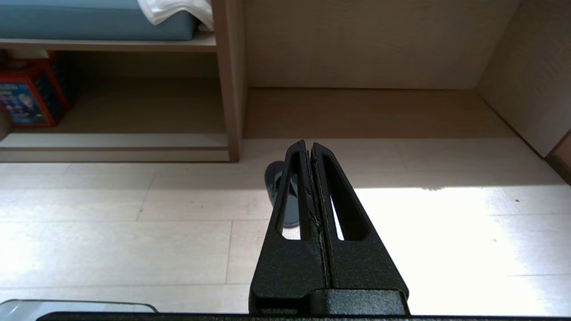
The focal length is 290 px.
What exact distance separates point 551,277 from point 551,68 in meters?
0.796

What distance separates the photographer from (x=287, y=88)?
1.454 meters

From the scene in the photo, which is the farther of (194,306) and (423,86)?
(423,86)

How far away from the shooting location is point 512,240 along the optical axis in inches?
34.39

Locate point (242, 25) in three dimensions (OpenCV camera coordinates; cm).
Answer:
(-16.8, -51.6, 109.7)

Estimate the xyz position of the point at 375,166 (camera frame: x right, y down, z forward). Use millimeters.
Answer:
(334, 22, 1080)

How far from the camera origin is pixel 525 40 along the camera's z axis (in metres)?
1.205

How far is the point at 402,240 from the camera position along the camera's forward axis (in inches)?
33.83

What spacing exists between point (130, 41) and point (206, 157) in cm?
43.1

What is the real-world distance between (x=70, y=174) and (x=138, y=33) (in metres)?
0.576

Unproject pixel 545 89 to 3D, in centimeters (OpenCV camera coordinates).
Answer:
(101.8, -28.0, 112.2)

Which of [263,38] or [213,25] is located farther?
[263,38]

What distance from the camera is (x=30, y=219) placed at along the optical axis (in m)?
0.868

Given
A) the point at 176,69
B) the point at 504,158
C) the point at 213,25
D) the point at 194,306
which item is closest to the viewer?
the point at 194,306

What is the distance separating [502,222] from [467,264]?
0.776 feet

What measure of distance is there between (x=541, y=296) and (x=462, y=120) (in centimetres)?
79.5

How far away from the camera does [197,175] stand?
101.8 centimetres

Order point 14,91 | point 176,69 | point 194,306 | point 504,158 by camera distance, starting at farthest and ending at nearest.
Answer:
point 176,69, point 504,158, point 14,91, point 194,306

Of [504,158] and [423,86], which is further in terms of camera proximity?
[423,86]

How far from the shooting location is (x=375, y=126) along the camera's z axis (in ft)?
4.108

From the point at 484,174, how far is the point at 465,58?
64.9cm

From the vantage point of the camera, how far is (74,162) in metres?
1.039

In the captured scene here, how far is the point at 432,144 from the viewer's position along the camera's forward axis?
118.1cm
